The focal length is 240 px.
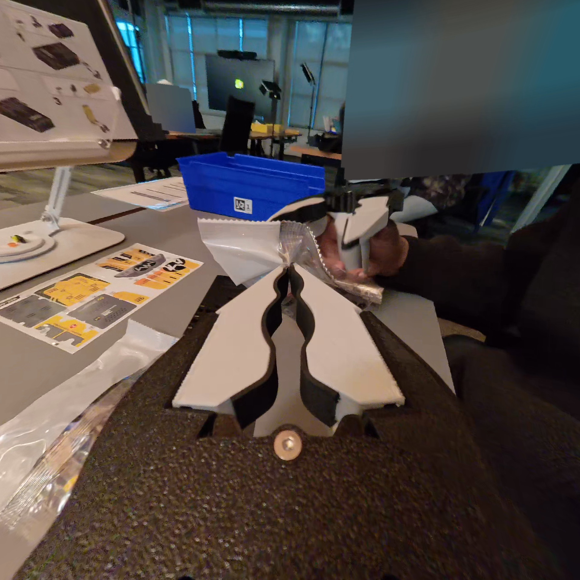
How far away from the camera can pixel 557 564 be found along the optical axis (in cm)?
14.9

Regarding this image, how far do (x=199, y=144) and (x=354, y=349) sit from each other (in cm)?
255.7

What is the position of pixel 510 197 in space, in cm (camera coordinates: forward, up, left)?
(380.3, 144.2, -345.3)

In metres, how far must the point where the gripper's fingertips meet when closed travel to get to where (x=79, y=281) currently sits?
0.30

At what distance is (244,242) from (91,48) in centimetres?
40.4

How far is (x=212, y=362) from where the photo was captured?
7.5 centimetres

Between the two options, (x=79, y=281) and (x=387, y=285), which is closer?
(x=79, y=281)

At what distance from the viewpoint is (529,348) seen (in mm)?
253

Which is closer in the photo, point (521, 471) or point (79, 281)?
point (521, 471)

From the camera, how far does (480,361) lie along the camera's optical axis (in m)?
0.29

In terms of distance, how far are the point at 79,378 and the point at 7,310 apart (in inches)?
5.98

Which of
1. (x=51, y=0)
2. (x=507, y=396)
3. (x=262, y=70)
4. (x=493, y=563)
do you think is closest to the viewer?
(x=493, y=563)

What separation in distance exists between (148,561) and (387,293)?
382 millimetres

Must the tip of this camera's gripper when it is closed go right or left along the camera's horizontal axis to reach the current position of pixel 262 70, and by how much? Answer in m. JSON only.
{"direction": "left", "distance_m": 0.559}

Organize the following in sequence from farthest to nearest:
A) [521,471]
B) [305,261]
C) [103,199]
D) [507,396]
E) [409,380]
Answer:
[103,199] → [507,396] → [521,471] → [305,261] → [409,380]

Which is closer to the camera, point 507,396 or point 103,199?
point 507,396

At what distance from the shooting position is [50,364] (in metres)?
0.21

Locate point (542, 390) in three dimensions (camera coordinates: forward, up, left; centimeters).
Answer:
(21.4, -8.9, -22.2)

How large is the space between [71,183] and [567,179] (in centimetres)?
604.4

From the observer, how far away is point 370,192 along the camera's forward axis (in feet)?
0.80

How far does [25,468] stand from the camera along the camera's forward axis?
0.15 m

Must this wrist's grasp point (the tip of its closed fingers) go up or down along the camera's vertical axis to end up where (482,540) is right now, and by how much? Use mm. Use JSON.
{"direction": "down", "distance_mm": 56}

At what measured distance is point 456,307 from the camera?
36.9cm

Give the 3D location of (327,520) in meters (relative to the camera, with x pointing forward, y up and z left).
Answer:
(0.042, -0.040, -0.006)

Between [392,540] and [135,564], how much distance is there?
0.04 m

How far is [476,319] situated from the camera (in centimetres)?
36.6

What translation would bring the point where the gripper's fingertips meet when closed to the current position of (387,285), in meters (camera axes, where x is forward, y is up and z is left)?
(0.234, -0.007, -0.155)
